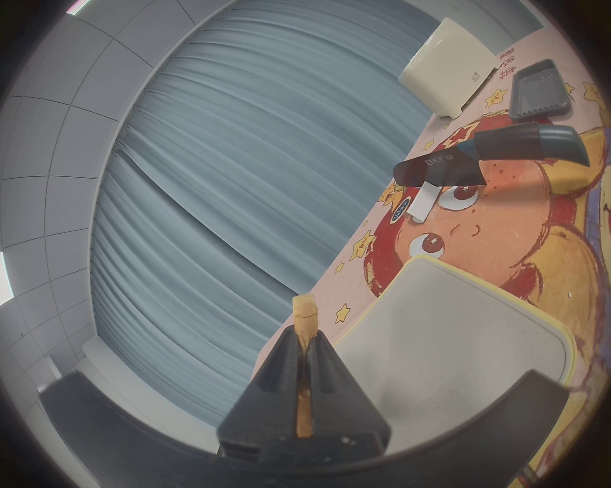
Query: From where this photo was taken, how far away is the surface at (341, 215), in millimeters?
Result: roughly 927 millimeters
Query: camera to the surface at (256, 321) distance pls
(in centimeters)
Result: roughly 106.4 centimeters
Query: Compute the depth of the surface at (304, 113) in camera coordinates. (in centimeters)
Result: roughly 82.1 centimeters
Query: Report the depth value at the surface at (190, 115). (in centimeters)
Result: roughly 82.1 centimeters
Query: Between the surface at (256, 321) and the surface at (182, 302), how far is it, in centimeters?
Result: roughly 62.2 centimeters
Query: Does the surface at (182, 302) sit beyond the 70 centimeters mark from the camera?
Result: yep
